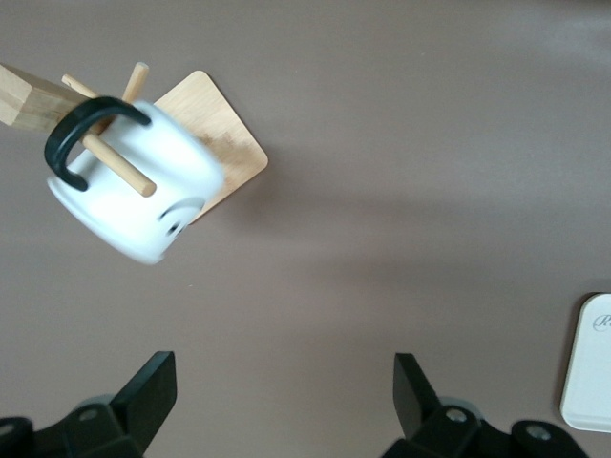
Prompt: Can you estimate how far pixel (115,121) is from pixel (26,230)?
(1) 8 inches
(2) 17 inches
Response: 2

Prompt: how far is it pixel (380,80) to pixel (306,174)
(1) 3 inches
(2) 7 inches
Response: 2

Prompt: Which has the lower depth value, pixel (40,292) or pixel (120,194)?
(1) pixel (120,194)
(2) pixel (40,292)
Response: 1

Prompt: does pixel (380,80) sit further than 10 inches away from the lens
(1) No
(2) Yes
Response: 2

